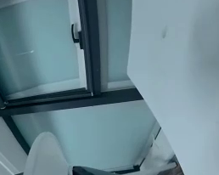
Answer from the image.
(1) For this image, is the camera closer to pixel column 11, row 65 or not, when compared with pixel column 170, row 57? (yes/no)
Solution: No.
(2) For this image, is the camera closer to pixel column 106, row 62 or not, when compared with pixel column 61, row 19? (yes/no)
Solution: No.
(3) For this image, is the camera closer to pixel column 4, row 63 or not, when compared with pixel column 3, row 142? (yes/no)
Solution: Yes.
(4) Find the distance between pixel column 3, row 142 and pixel column 11, row 65. Measure in mm.
Solution: 731 mm.
(5) Tell me the distance from the viewpoint to pixel column 2, row 67. Measure in mm.
Solution: 734 mm.
(6) Estimate the real-world distance between pixel column 4, row 63 and pixel column 61, row 19. Measure in mm.
Solution: 517 mm.
(7) Taking depth into account, what's the distance between pixel column 2, row 67 and pixel column 106, row 62 (mm)?
Solution: 783 mm.
